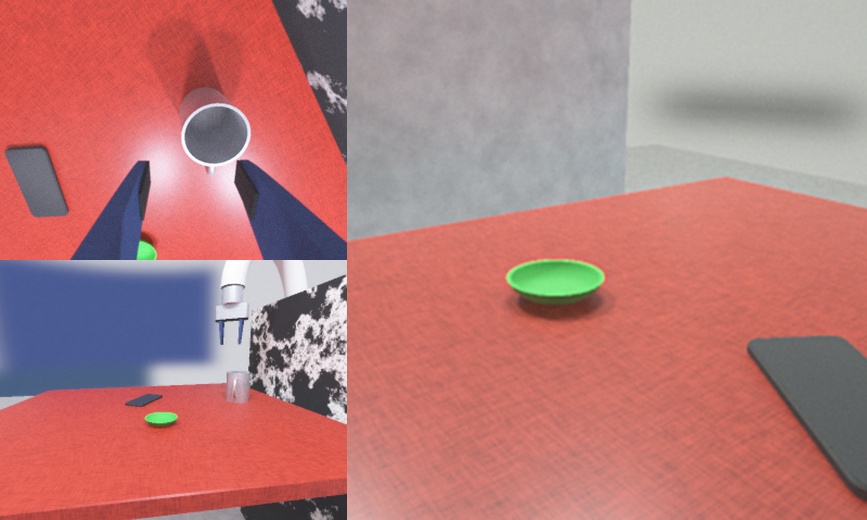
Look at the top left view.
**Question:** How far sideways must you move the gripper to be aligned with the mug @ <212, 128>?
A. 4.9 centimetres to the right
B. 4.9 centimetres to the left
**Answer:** A

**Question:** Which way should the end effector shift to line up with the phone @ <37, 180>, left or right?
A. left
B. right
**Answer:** A

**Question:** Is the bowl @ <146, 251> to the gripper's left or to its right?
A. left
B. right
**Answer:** A

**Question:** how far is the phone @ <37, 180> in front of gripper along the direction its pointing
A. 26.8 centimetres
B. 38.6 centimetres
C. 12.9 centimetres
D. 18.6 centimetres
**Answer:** D

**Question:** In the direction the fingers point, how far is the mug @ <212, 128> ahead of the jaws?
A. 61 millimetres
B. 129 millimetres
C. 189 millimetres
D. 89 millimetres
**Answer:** C

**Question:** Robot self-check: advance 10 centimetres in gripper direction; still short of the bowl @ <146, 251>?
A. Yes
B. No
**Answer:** A

